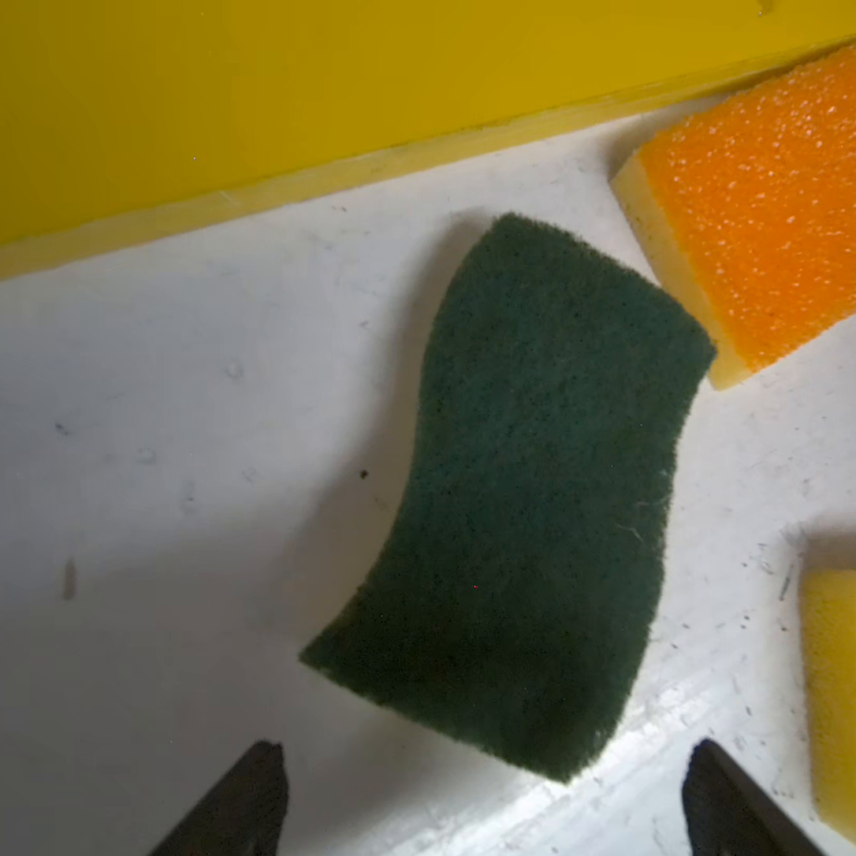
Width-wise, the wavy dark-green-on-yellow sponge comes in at 7cm.
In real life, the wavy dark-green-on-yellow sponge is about 11cm long.
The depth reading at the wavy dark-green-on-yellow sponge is 12cm.
